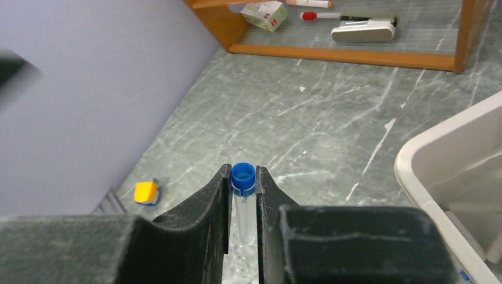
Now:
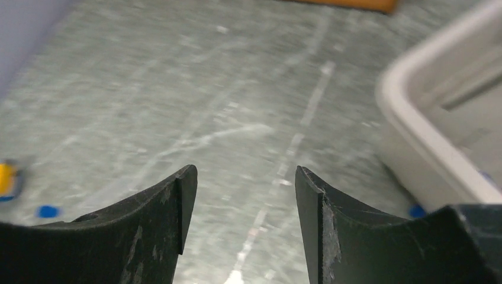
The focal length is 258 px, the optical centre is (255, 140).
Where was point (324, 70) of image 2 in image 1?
[385, 125]
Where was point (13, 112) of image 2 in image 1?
[160, 146]
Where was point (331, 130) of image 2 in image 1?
[387, 181]
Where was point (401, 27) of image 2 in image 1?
[470, 84]
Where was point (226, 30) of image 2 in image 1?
[305, 89]
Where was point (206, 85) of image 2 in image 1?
[285, 134]
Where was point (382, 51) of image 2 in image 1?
[447, 109]
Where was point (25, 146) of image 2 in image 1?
[164, 170]
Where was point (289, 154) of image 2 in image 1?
[346, 198]
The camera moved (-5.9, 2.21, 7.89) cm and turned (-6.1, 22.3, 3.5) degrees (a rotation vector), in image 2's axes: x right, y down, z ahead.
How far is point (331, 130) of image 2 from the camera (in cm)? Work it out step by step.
Same point in image 1: (387, 181)
Lens distortion: small
Without the rotation = (387, 181) rotated by (6.1, -22.3, -3.5) degrees = (277, 146)
Disparity in x = 277 − 331 = -54 px
Pixels from centre = 277 − 255 = 22 px
Depth = (focal length × move right − pixels from centre × move ahead) / disparity = (258 × (-5.9) − 22 × 7.89) / (-54) = (-1522.2 − 173.58) / (-54) = -1695.78 / (-54) = 31.4 cm
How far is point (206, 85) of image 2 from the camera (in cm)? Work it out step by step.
Same point in image 1: (285, 134)
Lens distortion: small
Without the rotation = (285, 134) rotated by (6.1, -22.3, -3.5) degrees = (181, 107)
Disparity in x = 181 − 206 = -25 px
Pixels from centre = 181 − 255 = -74 px
Depth = (focal length × move right − pixels from centre × move ahead) / disparity = (258 × (-5.9) − (-74) × 7.89) / (-25) = (-1522.2 − (-583.86)) / (-25) = -938.34 / (-25) = 37.5 cm
